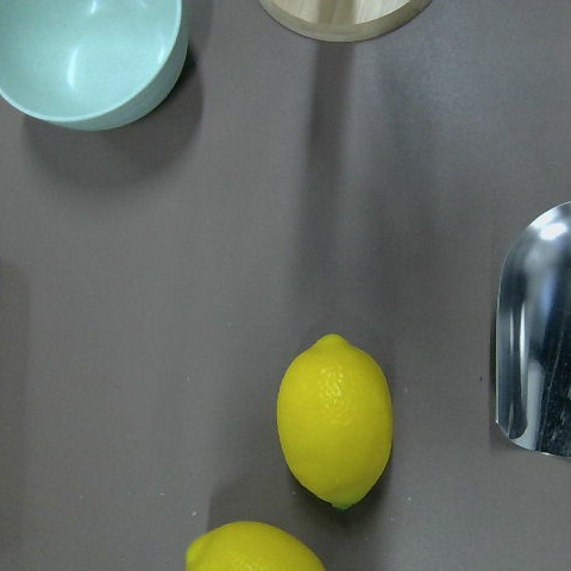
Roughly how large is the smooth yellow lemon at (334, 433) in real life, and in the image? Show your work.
Real size ≈ 9.1 cm
Edges: (334, 334), (334, 506)
Size in pixels = 506 - 334 = 172 px
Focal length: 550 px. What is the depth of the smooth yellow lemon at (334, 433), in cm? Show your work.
Depth = focal length · real size / size in pixels = 550 · 9.1 / 172 = 29.1 cm
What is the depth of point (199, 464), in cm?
34.9
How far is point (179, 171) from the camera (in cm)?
38.1
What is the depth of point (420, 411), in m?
0.337
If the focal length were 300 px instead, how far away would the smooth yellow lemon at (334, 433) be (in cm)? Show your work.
Depth = focal length · real size / size in pixels = 300 · 9.1 / 172 = 15.9 cm
